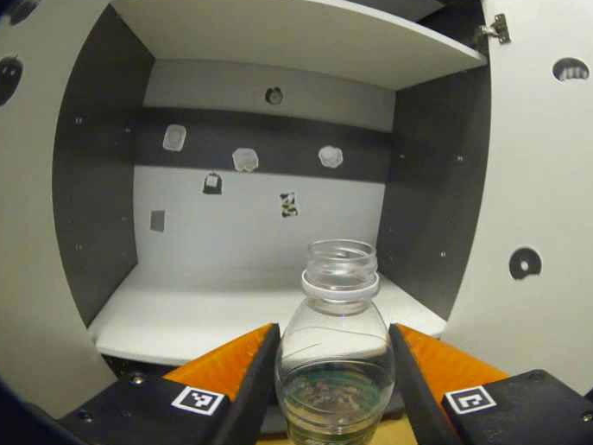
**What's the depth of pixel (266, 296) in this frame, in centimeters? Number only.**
41.9

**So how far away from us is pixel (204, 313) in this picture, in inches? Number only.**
13.7

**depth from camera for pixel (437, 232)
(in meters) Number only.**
0.377

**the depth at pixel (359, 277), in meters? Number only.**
0.119

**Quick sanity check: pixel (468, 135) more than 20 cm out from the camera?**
yes

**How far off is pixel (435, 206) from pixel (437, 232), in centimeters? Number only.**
4.7

